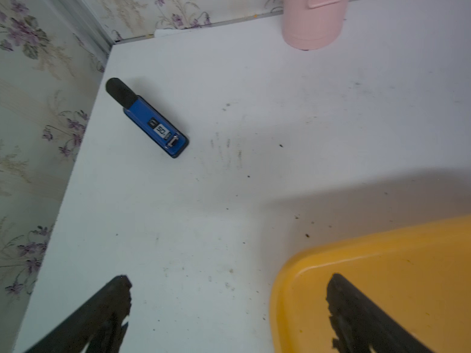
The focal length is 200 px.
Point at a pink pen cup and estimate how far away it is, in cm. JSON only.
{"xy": [313, 16], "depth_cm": 27.5}
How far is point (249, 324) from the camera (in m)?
0.218
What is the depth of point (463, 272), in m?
0.191
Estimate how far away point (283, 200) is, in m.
0.254
